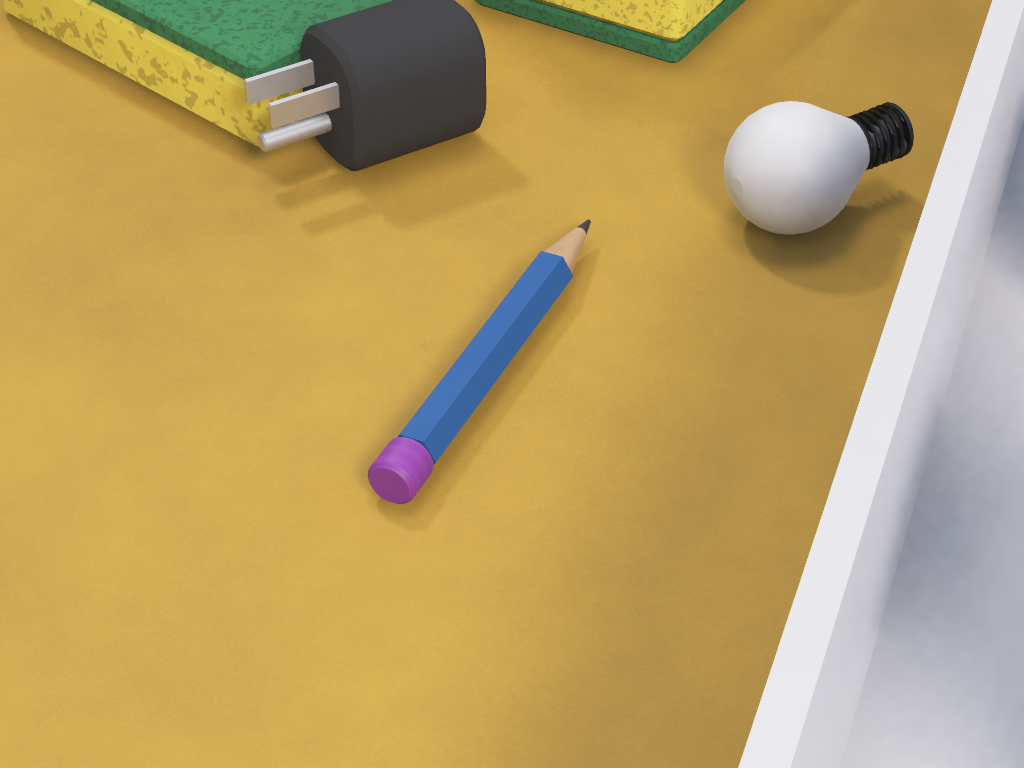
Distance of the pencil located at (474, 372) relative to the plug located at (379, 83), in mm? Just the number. 93
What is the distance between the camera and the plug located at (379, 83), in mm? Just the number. 505
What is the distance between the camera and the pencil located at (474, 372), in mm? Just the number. 447
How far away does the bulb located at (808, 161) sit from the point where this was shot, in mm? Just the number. 482
